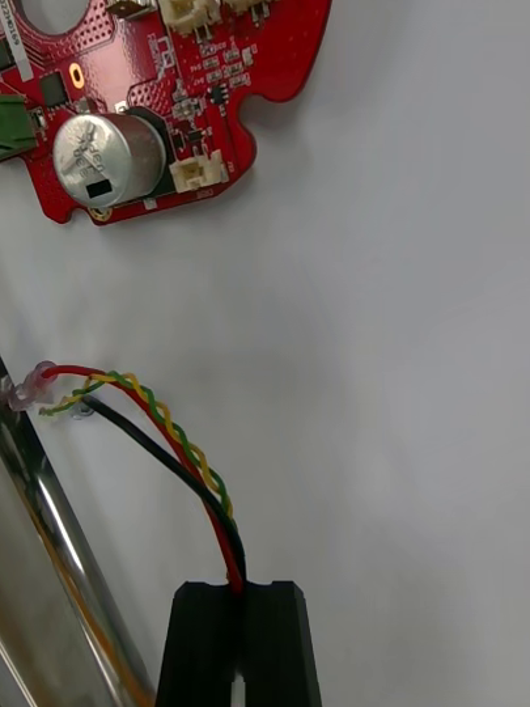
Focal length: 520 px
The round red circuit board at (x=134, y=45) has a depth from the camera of 9.3 cm.
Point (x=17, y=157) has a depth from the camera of 11.2 cm.
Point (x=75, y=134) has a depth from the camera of 8.7 cm.
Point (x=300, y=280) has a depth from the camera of 11.6 cm.
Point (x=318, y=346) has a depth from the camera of 12.2 cm.
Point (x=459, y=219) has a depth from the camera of 10.9 cm.
